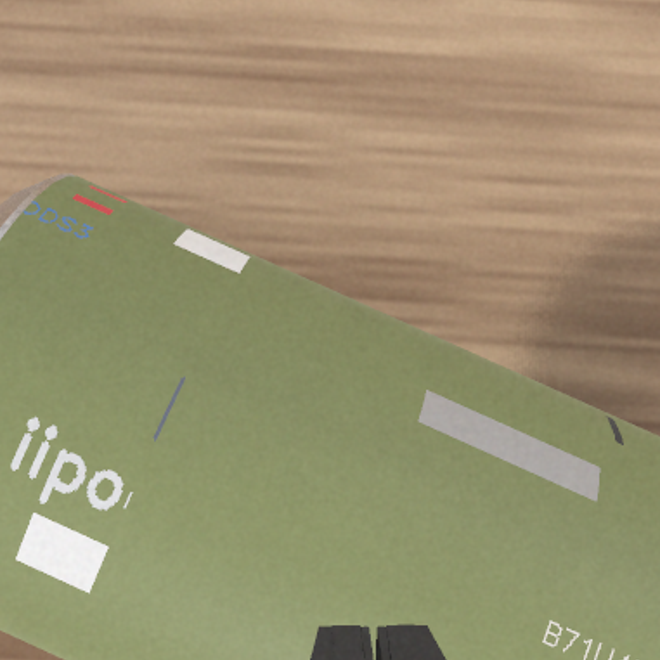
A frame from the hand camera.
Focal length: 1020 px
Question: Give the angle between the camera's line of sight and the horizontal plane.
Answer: 87°

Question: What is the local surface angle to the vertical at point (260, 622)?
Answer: 72°

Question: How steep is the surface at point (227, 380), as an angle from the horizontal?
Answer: 30°

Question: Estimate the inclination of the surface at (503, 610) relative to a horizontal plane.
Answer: 10°

